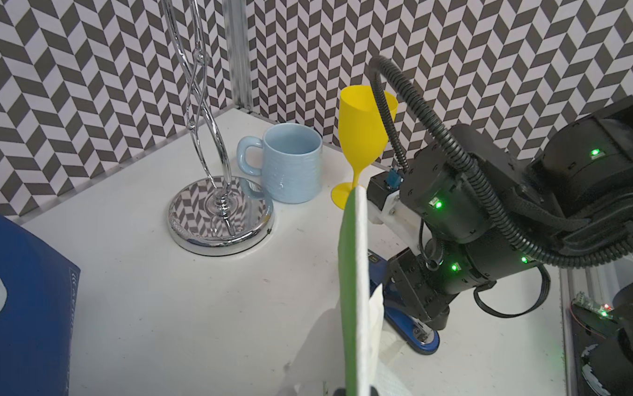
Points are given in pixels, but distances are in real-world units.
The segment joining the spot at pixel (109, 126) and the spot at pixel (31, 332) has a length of 346mm.
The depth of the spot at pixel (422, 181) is 218mm.
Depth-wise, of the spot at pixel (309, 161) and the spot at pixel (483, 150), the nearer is the spot at pixel (483, 150).
